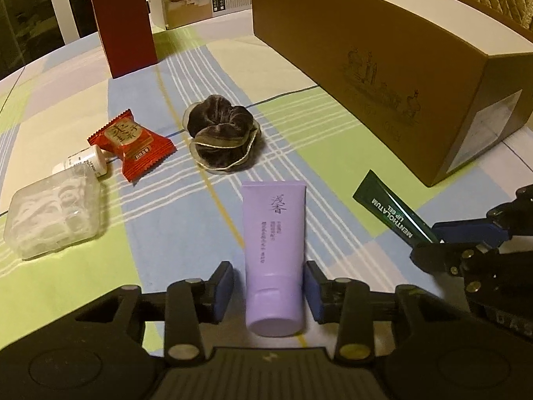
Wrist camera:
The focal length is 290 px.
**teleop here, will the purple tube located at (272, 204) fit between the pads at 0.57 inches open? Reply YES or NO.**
NO.

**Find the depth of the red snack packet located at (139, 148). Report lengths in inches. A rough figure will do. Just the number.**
9

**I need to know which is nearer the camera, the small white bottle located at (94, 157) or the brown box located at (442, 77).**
brown box

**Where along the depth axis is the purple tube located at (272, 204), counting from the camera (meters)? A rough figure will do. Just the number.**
0.18

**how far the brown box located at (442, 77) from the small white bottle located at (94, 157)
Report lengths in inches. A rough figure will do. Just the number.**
10

